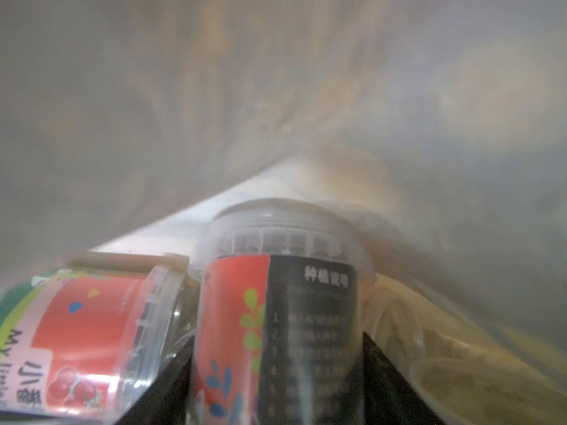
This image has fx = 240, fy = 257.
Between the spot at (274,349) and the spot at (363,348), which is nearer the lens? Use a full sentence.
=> Looking at the spot at (363,348) and the spot at (274,349), the camera sits closer to the spot at (274,349).
